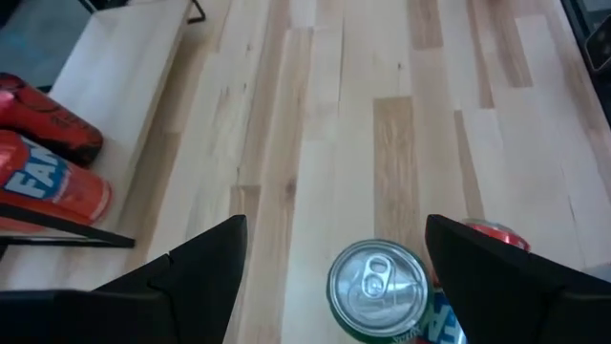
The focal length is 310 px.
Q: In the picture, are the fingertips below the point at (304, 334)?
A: No.
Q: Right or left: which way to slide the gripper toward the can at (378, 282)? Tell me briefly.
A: Right, that's it.
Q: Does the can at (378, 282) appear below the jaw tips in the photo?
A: Yes.
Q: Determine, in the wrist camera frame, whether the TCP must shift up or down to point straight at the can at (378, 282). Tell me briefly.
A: Down, in the image.
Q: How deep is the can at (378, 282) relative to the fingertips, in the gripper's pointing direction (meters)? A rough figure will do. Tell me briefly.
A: 0.05 meters.
